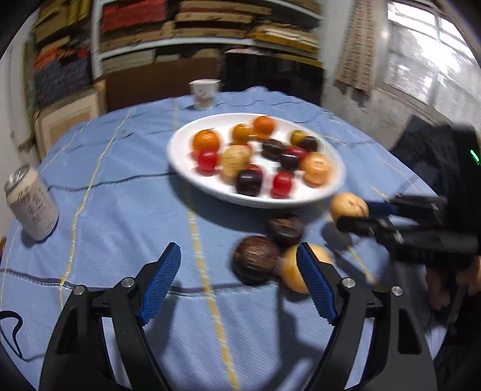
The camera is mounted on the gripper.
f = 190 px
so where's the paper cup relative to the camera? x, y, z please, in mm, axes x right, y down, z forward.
-88, -284, 423

